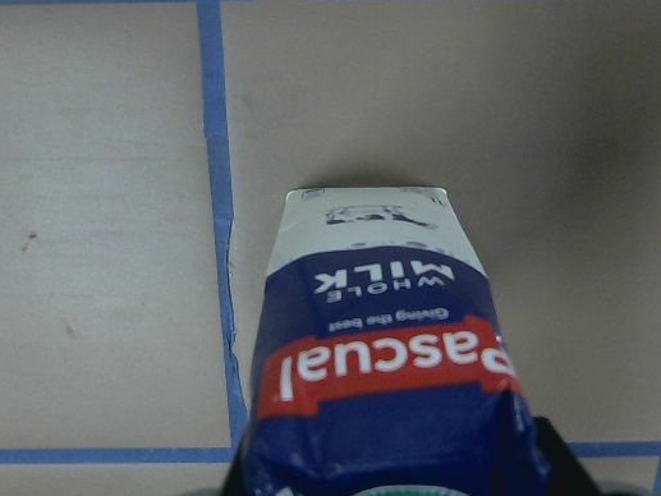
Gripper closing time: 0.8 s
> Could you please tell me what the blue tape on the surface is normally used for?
It is normally used for marking out lines or masking off areas on a surface.
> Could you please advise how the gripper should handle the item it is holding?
Grip gently and avoid squeezing it.
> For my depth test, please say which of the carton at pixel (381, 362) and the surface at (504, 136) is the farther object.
The surface at (504, 136)
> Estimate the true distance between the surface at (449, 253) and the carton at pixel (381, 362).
0.059 m
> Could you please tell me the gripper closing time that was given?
0.8 s
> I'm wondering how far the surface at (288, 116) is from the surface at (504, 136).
0.099 m
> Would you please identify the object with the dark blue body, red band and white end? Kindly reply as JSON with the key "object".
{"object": "milk carton"}
